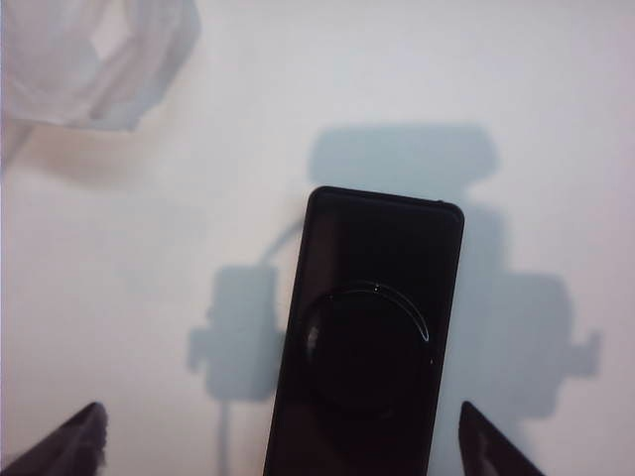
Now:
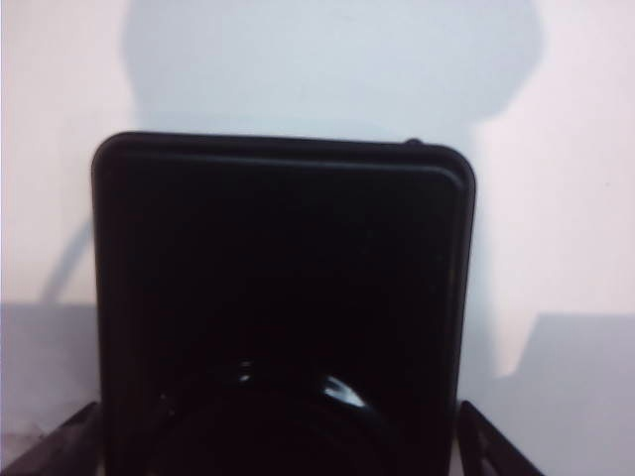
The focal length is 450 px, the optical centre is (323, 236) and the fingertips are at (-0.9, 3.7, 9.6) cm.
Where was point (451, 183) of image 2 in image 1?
[454, 219]
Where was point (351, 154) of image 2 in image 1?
[414, 199]
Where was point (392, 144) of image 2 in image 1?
[431, 201]
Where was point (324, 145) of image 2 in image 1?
[404, 194]
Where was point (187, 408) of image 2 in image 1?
[334, 297]
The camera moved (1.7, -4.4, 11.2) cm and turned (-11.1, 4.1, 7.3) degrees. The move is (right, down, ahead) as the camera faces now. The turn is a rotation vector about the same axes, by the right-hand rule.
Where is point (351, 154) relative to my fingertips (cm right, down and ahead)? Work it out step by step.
Same point in image 1: (414, 199)
Lens distortion: small
Without the rotation = (414, 199) rotated by (11.1, -4.1, -7.3) degrees = (372, 100)
Shift in y = 100 − 154 = -54 px
Pixels from centre = 100 − 236 = -136 px
Depth = (focal length × move down − pixels from centre × move ahead) / shift = (450 × (-4.4) − (-136) × 11.2) / (-54) = (-1980 − (-1523.2)) / (-54) = -456.8 / (-54) = 8.5 cm
Right of the camera = (x − centre x) × depth / focal length = (351 − 323) × 8.5 / 450 = 0.5 cm
Down from the camera = (y − centre y) × depth / focal length = (154 − 236) × 8.5 / 450 = -1.5 cm
From the fingertips = (right, down, depth) − fingertips = (0.5, -1.5, 8.5) − (-0.9, 3.7, 9.6) = (1.4, -5.2, -1.1) cm
Between the fingers? no
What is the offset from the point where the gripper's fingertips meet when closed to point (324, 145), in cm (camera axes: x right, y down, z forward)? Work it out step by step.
Same point in image 1: (404, 194)
Lens distortion: small
Without the rotation = (404, 194) rotated by (11.1, -4.1, -7.3) degrees = (362, 96)
Shift in y = 96 − 145 = -49 px
Pixels from centre = 96 − 236 = -140 px
Depth = (focal length × move down − pixels from centre × move ahead) / shift = (450 × (-4.4) − (-140) × 11.2) / (-49) = (-1980 − (-1568)) / (-49) = -412 / (-49) = 8.4 cm
Right of the camera = (x − centre x) × depth / focal length = (324 − 323) × 8.4 / 450 = 0.0 cm
Down from the camera = (y − centre y) × depth / focal length = (145 − 236) × 8.4 / 450 = -1.7 cm
From the fingertips = (right, down, depth) − fingertips = (0.0, -1.7, 8.4) − (-0.9, 3.7, 9.6) = (0.9, -5.4, -1.2) cm
Between the fingers? no
